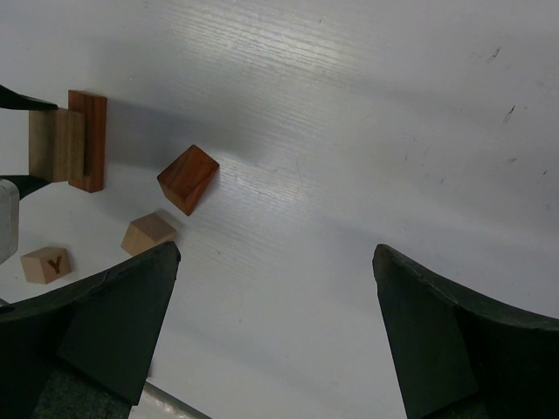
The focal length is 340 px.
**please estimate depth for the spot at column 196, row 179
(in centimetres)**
27.6 centimetres.

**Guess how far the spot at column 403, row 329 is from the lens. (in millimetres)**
111 millimetres.

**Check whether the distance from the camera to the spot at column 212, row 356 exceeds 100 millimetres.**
Yes.

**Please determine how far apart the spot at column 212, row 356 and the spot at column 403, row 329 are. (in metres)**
0.280 metres.

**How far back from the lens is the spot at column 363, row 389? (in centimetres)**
29.5 centimetres.

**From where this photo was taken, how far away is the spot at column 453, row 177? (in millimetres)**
228 millimetres.

